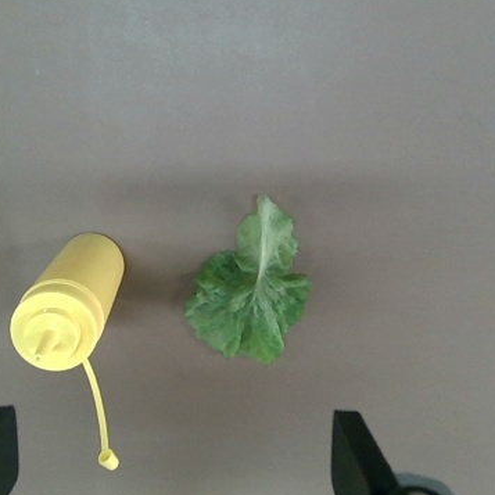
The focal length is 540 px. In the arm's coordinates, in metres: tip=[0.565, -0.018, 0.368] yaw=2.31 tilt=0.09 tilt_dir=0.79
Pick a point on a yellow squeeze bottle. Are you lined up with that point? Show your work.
Yellow squeeze bottle: pixel (60, 320)
Where the gripper would land: (198, 209)
Gap right in the image ≈ -0.094 m
Gap up in the image ≈ -0.047 m
Image right, in the arm's axes = (cos(yaw), sin(yaw)) = (cos(2.31), sin(2.31)) = (-0.674, 0.739)
Image up, in the arm's axes = (-sin(yaw), cos(yaw)) = (-0.739, -0.674)
Move = gap right × image right + gap up × image up = -0.094 × (-0.674, 0.739) + (-0.047) × (-0.739, -0.674) = (0.098, -0.038) m
New position = tip + move = (0.565, -0.018) + (0.098, -0.038) = (0.663, -0.056) m
Distance to move = √(0.098² + (-0.038)²) = 0.105 m
Lined up (within 0.02 m)? 0.105 ≥ 0.02, so no
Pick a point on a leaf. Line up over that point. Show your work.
Leaf: pixel (247, 301)
Where the gripper would land: (198, 209)
Gap right in the image ≈ 0.047 m
Gap up in the image ≈ -0.091 m
Image right, in the arm's axes = (cos(yaw), sin(yaw)) = (cos(2.31), sin(2.31)) = (-0.674, 0.739)
Image up, in the arm's axes = (-sin(yaw), cos(yaw)) = (-0.739, -0.674)
Move = gap right × image right + gap up × image up = 0.047 × (-0.674, 0.739) + (-0.091) × (-0.739, -0.674) = (0.036, 0.096) m
New position = tip + move = (0.565, -0.018) + (0.036, 0.096) = (0.601, 0.078) m
Distance to move = √(0.036² + 0.096²) = 0.103 m
Lined up already (within 0.02 m)? 0.103 ≥ 0.02, so no
